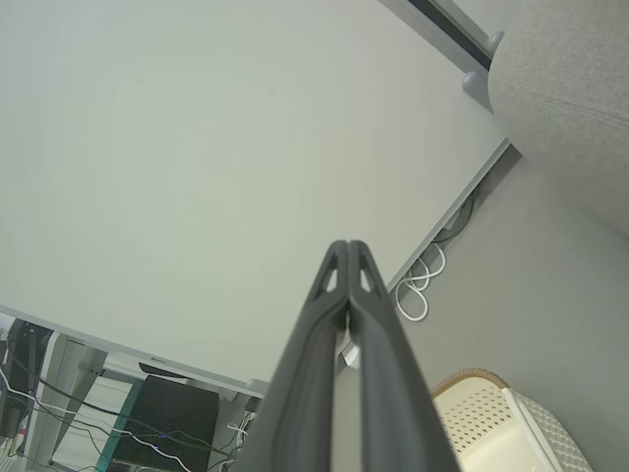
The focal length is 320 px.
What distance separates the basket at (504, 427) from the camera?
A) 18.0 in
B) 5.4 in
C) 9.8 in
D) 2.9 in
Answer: A
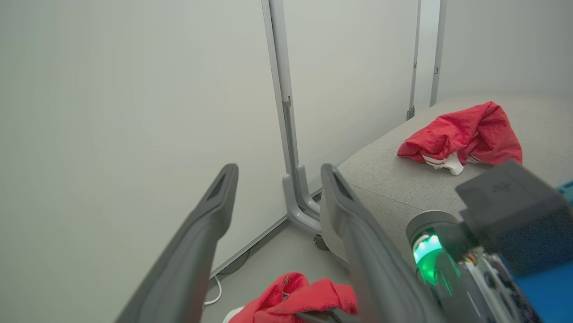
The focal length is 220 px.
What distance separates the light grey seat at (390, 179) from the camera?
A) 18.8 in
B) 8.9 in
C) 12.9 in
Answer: A
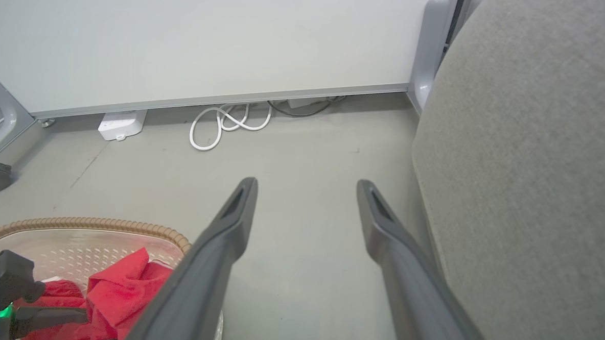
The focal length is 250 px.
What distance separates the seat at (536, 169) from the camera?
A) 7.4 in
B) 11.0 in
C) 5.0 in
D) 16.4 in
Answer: C
